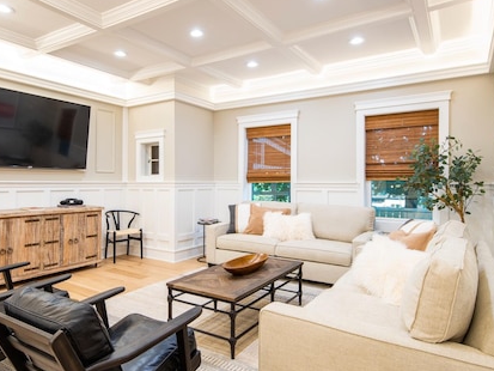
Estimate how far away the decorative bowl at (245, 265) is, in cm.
297.4
